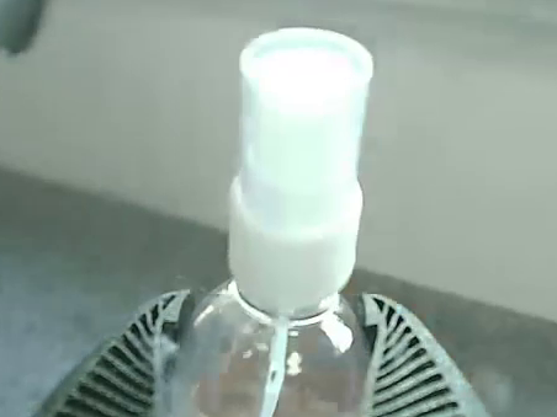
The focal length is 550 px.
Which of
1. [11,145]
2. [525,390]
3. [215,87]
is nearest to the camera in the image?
[525,390]

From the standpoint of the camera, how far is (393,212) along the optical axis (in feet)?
1.66

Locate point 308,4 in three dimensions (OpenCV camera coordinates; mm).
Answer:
(26, -174, 468)

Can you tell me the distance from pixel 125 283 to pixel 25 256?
4.01 inches

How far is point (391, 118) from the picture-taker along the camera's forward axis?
0.48m

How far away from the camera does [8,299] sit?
0.45 metres

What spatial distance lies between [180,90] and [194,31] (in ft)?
0.20

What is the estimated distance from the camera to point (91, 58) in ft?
1.91

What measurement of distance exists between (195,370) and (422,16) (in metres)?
0.40

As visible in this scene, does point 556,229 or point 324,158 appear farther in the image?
point 556,229

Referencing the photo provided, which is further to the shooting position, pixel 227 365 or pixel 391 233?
pixel 391 233

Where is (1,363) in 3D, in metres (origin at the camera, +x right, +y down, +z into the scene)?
(-0.188, 0.105, 0.386)

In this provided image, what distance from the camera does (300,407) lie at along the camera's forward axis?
0.322ft

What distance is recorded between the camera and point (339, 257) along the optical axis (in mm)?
91

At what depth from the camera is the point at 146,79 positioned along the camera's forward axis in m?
0.56

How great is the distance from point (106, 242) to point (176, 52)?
0.20 meters

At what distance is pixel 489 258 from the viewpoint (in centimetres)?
48.5

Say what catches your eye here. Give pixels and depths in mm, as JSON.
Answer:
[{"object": "upright spray-topped bottle", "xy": [298, 209], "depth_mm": 80}]
